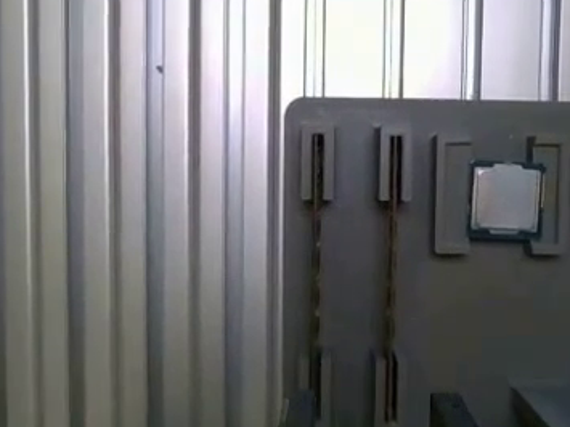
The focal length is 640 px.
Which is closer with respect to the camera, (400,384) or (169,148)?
(400,384)

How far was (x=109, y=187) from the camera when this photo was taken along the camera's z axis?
324mm

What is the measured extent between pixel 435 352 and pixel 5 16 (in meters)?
0.271

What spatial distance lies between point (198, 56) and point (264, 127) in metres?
0.048

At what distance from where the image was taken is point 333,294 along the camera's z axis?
31.3 cm

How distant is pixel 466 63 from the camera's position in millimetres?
311

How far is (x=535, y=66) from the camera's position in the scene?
0.309 meters

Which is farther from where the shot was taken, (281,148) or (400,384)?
(281,148)

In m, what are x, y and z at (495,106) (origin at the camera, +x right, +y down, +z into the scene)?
(0.103, -0.052, 0.304)

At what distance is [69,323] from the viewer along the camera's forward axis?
330mm

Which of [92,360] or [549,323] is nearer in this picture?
[549,323]

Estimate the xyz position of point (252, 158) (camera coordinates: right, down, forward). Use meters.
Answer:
(-0.016, -0.028, 0.319)

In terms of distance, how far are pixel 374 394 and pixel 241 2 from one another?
0.673ft

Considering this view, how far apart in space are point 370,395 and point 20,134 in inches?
8.59

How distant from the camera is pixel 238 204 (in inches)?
12.66

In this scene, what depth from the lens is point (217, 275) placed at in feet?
1.063

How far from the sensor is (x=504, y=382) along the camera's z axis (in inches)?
12.27

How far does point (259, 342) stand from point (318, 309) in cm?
3.7

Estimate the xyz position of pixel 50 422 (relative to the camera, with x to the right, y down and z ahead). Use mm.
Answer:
(-120, 108, 334)

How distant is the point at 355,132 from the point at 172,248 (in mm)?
108

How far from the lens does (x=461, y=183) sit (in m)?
0.298
